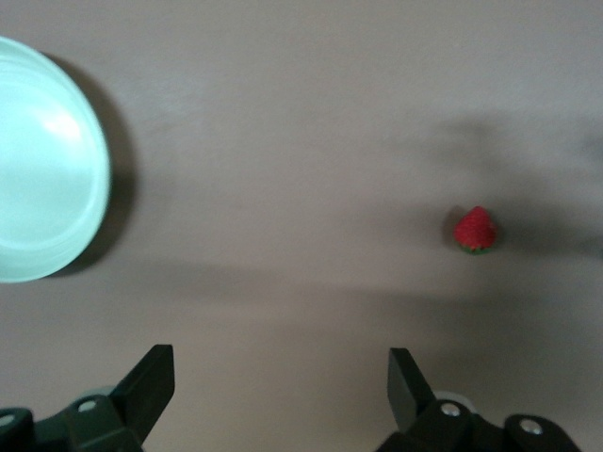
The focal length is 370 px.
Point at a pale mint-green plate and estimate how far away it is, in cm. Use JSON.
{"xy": [55, 169], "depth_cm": 31.2}
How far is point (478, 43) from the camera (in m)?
0.280
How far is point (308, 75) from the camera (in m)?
0.292
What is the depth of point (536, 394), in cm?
32.9
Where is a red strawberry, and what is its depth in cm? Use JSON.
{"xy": [476, 228], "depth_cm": 28.7}
